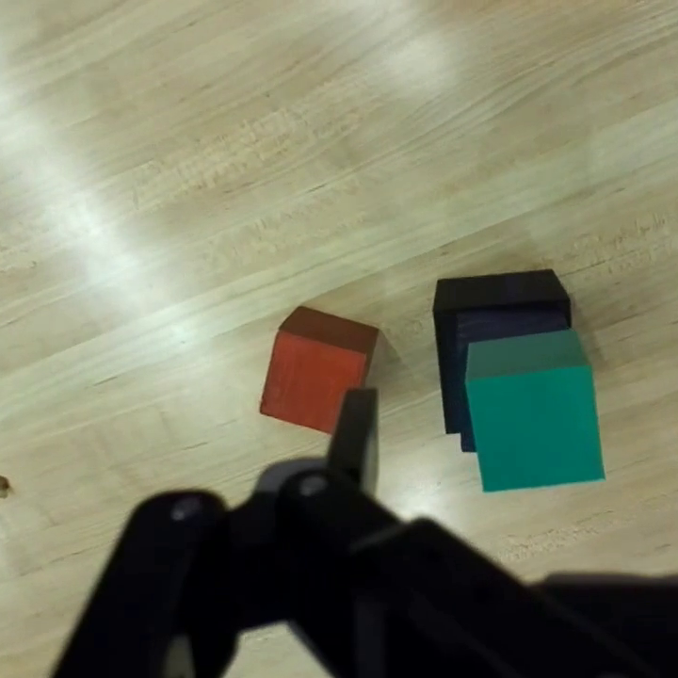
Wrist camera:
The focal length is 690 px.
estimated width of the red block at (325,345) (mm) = 50
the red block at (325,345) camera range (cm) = 36.0
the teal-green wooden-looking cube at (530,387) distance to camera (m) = 0.242
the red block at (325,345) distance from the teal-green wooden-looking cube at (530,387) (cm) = 15.1
